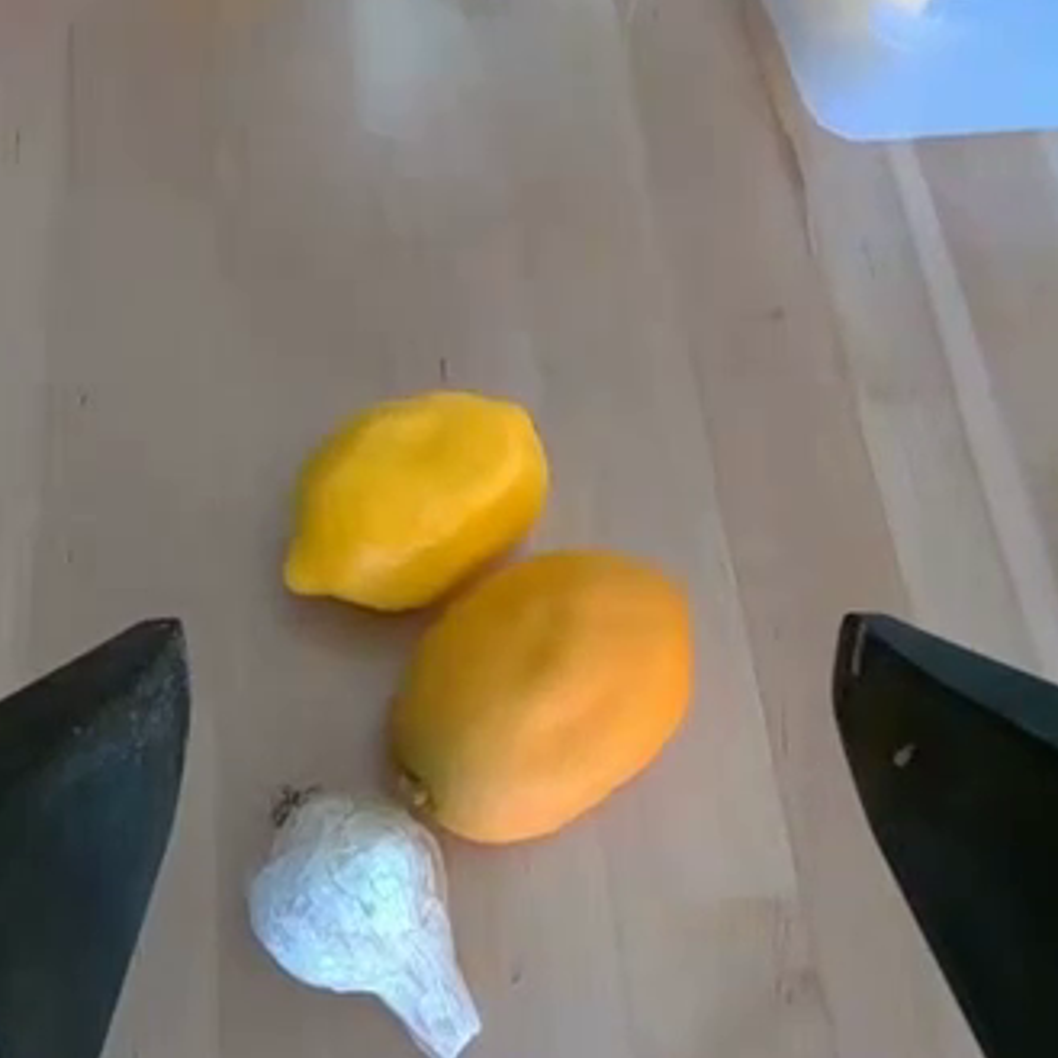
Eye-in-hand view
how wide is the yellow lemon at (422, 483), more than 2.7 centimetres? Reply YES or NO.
YES
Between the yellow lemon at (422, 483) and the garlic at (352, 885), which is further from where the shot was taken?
the yellow lemon
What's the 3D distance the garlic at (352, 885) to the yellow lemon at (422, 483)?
about 88 millimetres
